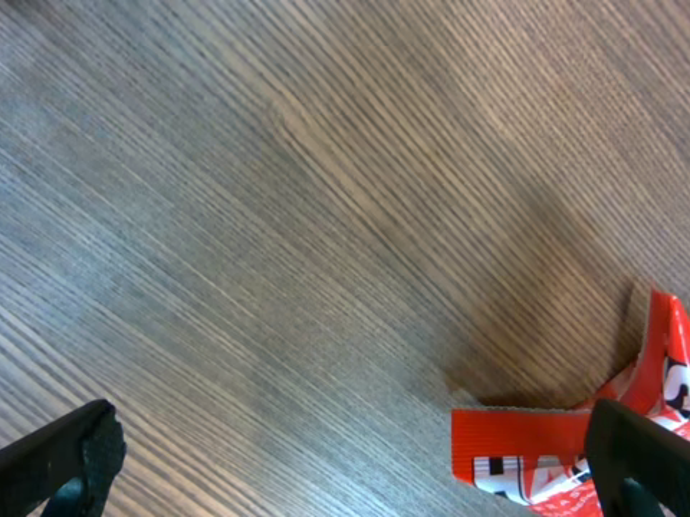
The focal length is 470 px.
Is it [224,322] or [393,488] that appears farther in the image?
[393,488]

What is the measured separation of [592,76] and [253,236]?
0.13 metres

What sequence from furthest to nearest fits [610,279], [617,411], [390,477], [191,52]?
1. [390,477]
2. [610,279]
3. [191,52]
4. [617,411]

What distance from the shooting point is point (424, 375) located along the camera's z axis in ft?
0.63

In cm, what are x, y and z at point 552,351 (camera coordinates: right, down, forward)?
(8.6, 3.8, 19.0)

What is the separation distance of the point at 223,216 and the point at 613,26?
0.15m

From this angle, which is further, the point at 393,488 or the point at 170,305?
the point at 393,488

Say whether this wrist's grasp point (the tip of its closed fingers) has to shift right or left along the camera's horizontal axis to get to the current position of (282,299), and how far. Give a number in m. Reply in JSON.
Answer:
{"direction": "left", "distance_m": 0.025}

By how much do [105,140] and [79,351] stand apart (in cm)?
8.5

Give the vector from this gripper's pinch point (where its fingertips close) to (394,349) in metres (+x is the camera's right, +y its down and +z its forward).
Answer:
(0.019, 0.003, 0.094)

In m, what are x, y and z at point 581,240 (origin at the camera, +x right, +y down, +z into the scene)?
(0.091, -0.007, 0.177)

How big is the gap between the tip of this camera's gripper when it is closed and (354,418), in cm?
10.9

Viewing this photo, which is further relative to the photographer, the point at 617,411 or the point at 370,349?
the point at 370,349

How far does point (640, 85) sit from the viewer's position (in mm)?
161

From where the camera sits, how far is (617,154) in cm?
16.7

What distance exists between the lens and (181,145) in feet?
0.54

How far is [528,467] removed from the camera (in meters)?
0.17

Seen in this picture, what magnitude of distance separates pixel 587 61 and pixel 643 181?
0.05m

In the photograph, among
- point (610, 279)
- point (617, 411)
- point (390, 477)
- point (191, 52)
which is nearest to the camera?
point (617, 411)

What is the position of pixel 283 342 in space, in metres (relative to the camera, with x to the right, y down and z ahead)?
(-0.024, 0.034, 0.188)

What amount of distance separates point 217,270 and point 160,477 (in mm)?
102

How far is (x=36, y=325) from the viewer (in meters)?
0.18

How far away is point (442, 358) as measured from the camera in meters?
0.19

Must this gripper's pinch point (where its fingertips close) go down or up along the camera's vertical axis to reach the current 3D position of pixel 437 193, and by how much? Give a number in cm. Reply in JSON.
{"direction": "up", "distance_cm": 5.8}

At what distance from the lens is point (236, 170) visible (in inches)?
6.61

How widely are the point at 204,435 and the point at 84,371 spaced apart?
0.06m

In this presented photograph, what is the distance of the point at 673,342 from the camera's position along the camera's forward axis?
17.4cm
